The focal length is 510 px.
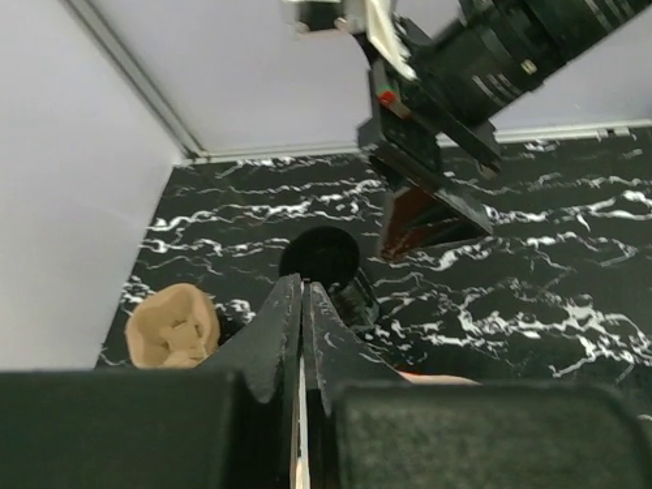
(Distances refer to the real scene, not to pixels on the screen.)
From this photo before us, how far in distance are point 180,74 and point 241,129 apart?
0.136 meters

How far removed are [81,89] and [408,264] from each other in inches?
19.57

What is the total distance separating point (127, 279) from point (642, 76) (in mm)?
756

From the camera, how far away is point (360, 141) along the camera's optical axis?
24.9cm

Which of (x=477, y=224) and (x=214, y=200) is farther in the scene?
(x=214, y=200)

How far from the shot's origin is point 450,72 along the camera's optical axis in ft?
0.871

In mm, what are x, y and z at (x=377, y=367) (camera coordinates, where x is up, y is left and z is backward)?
(-20, -9, -85)

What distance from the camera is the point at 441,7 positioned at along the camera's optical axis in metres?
0.586

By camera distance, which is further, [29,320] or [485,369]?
[29,320]

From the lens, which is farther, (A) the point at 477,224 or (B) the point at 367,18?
(A) the point at 477,224

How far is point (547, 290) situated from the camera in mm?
568

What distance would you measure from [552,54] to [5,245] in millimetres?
589

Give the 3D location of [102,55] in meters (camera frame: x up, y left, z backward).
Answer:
(0.271, 0.321, -0.707)

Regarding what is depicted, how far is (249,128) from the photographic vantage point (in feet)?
2.730

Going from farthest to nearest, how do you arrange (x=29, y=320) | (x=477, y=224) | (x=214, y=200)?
(x=214, y=200), (x=29, y=320), (x=477, y=224)

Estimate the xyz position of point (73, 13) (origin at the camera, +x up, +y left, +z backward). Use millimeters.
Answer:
(307, 335, -650)

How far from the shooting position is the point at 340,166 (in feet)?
2.453

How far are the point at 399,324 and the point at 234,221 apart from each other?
30.2 cm

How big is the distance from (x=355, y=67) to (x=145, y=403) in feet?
2.288

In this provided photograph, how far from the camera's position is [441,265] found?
2.037 feet

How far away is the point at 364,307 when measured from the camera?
520 mm

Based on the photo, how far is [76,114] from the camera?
66.8 cm

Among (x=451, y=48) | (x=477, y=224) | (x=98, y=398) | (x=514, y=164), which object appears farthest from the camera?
(x=514, y=164)
